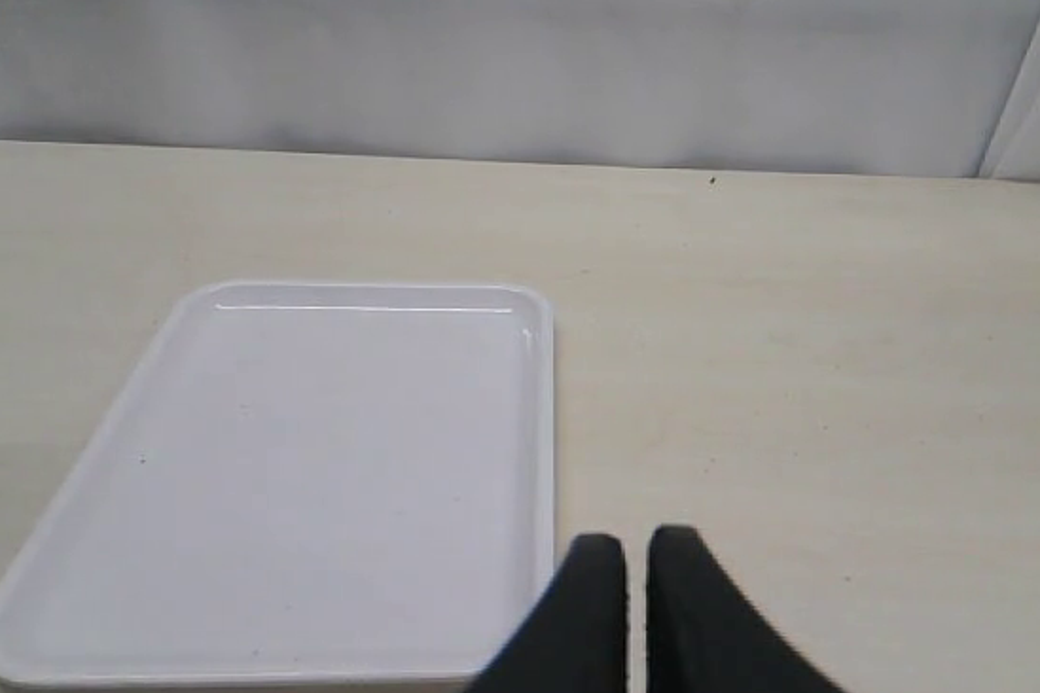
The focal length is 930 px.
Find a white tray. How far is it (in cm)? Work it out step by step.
Position in the image: (307, 498)
Opposite edges: (63, 485), (552, 485)
Size in the image = 552 − 63 = 489 px
Real size ≈ 19.4 cm
Depth = focal length × real size / size in the image = 930 × 19.4 / 489 = 36.9 cm
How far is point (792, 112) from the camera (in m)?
0.661
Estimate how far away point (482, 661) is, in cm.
32.0
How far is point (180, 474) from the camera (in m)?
0.392
